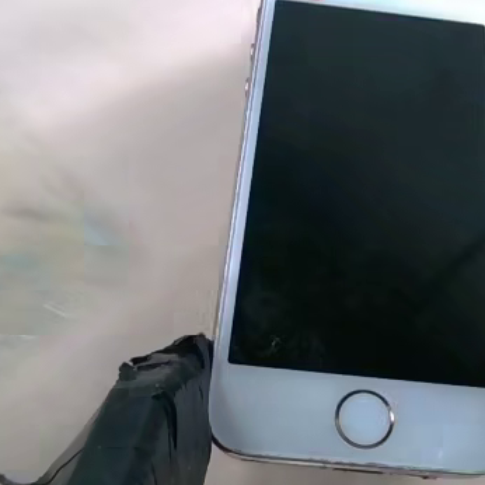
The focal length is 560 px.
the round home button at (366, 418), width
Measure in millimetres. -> Maybe 10 mm.
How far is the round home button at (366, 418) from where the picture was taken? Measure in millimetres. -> 97 mm, roughly.
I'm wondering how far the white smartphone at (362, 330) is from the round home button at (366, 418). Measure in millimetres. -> I'd say 16 mm.
